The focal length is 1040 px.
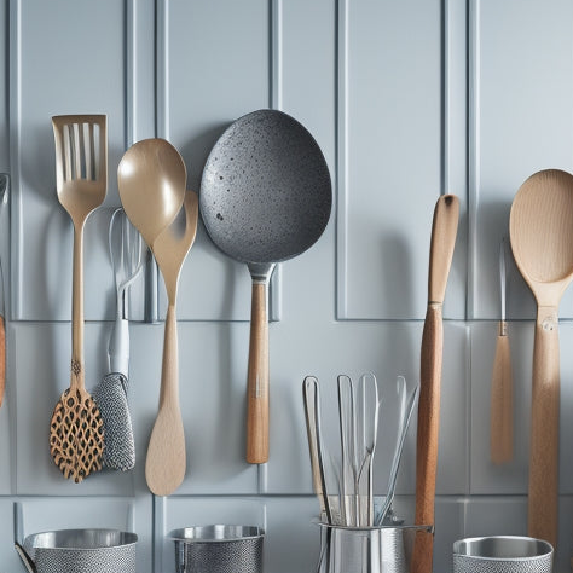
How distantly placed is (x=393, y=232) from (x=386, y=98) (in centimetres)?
16

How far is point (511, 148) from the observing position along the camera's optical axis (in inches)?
49.5

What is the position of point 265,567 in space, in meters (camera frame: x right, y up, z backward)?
(-0.03, -0.34, -1.24)

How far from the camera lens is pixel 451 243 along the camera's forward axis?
3.99ft

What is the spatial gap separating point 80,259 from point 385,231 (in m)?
0.37

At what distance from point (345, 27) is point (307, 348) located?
0.39 meters

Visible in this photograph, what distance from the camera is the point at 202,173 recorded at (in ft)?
4.08

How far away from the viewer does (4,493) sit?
4.09ft

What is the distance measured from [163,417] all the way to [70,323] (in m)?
0.16

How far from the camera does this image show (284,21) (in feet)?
4.15

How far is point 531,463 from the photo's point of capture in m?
1.21

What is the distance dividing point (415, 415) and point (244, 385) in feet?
0.69

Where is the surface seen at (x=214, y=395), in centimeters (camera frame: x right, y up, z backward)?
(-9, -13, -125)

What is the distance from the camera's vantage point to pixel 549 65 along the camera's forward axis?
1263 millimetres

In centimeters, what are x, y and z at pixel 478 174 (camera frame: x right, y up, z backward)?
(23, 14, -126)

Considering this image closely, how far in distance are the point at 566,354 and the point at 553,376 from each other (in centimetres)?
5

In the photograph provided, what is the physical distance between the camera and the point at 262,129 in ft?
4.07

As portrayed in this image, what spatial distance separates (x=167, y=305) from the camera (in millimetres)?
1251
